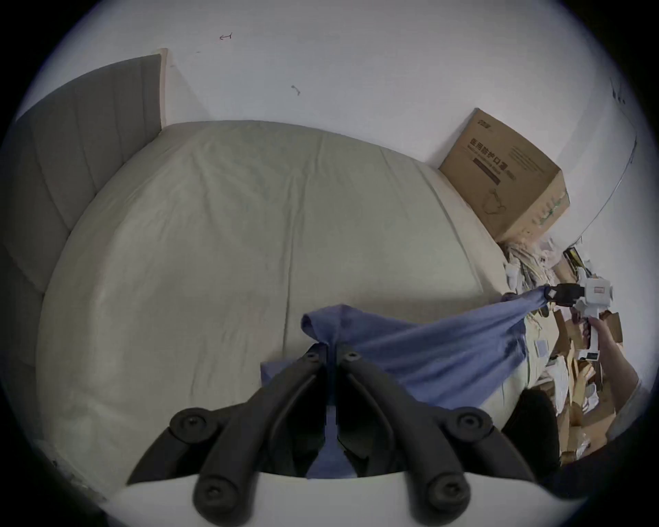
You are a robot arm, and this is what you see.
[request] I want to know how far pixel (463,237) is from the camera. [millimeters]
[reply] 554 mm
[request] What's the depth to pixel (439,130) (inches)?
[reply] 31.4 in
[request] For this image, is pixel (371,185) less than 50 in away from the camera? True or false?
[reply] True
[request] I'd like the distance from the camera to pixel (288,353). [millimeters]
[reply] 224 mm
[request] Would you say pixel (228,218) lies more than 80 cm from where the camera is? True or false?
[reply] False
